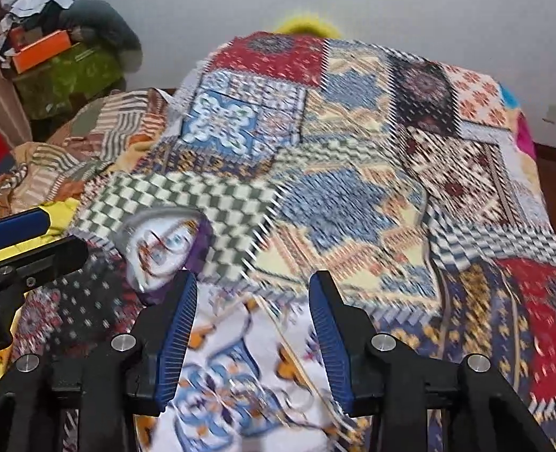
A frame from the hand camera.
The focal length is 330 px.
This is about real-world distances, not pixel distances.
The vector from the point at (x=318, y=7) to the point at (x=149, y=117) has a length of 83.4 centimeters.
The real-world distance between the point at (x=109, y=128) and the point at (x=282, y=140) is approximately 67.0 centimeters.
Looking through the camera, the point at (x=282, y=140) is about 55.5 centimeters away.
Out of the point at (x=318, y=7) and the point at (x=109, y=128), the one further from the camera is the point at (x=318, y=7).
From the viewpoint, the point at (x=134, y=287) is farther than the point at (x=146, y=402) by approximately 21.3 centimeters.
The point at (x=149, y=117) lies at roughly 91.1 centimeters from the camera.
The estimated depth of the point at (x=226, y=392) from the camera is 23.7 centimeters.
